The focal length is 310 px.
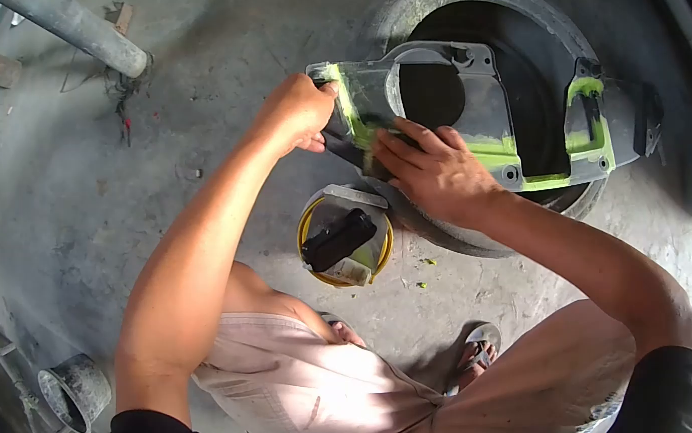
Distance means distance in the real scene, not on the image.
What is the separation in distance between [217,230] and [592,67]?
26.89 inches

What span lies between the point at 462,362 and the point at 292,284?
0.441 m

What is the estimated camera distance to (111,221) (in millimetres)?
618

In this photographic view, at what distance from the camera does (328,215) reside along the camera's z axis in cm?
46.8

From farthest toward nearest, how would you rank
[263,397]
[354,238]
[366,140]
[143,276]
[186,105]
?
[186,105]
[354,238]
[366,140]
[263,397]
[143,276]

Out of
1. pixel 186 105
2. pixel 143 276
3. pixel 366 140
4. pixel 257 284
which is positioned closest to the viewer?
pixel 143 276

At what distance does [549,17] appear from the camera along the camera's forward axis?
1.387 feet

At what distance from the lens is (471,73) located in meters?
0.410

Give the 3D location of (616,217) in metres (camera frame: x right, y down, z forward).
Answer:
(0.803, 0.009, 0.662)

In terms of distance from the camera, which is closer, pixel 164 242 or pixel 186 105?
pixel 164 242

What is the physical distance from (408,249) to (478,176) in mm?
333

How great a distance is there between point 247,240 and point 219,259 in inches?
16.28

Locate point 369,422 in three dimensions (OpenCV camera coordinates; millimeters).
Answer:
(27, 270, 342)

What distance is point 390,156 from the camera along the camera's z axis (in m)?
0.383

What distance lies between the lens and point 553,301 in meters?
0.666

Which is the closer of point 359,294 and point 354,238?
point 354,238

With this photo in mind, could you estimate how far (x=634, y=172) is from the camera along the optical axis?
64.9 cm

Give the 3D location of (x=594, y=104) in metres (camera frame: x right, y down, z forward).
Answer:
(0.474, -0.214, 0.422)

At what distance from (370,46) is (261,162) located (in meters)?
0.280

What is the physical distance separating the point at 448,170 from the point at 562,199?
291 millimetres

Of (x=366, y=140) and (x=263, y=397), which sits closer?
(x=263, y=397)

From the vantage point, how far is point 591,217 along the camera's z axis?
64.5cm

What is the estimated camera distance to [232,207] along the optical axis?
25.1 cm
